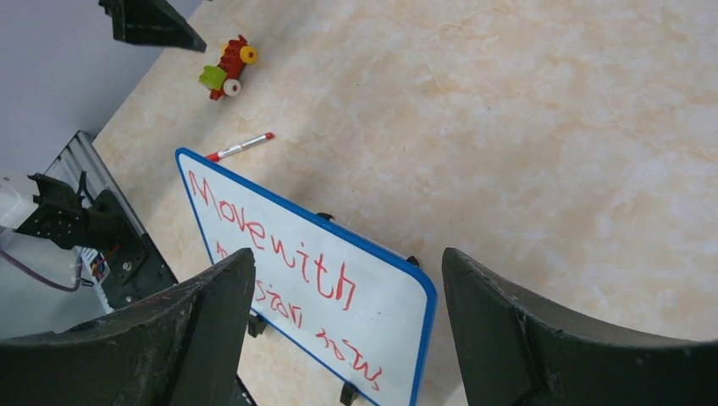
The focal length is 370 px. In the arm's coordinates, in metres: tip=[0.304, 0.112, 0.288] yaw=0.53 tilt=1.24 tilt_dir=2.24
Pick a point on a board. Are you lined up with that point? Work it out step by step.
Board: pixel (345, 298)
Going straight down, the gripper lands at: (408, 285)
Error right in the image ≈ -0.065 m
Error up in the image ≈ -0.002 m
Image right, in the arm's axes = (cos(yaw), sin(yaw)) = (cos(0.53), sin(0.53)) = (0.863, 0.506)
Image up, in the arm's axes = (-sin(yaw), cos(yaw)) = (-0.506, 0.863)
Move = error right × image right + error up × image up = -0.065 × (0.863, 0.506) + (-0.002) × (-0.506, 0.863) = (-0.055, -0.035) m
Goal = tip + move = (0.304, 0.112) + (-0.055, -0.035) = (0.249, 0.077) m
Distance to move = √((-0.055)² + (-0.035)²) = 0.065 m
Lined up (within 0.02 m)? 0.065 ≥ 0.02, so no
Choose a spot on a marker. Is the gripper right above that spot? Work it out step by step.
Marker: pixel (267, 135)
Going straight down, the gripper lands at: (408, 285)
Error right in the image ≈ -0.250 m
Error up in the image ≈ 0.256 m
Image right, in the arm's axes = (cos(yaw), sin(yaw)) = (cos(0.53), sin(0.53)) = (0.863, 0.506)
Image up, in the arm's axes = (-sin(yaw), cos(yaw)) = (-0.506, 0.863)
Move = error right × image right + error up × image up = -0.250 × (0.863, 0.506) + 0.256 × (-0.506, 0.863) = (-0.345, 0.094) m
Goal = tip + move = (0.304, 0.112) + (-0.345, 0.094) = (-0.041, 0.206) m
Distance to move = √((-0.345)² + 0.094²) = 0.358 m
Lined up (within 0.02 m)? 0.358 ≥ 0.02, so no
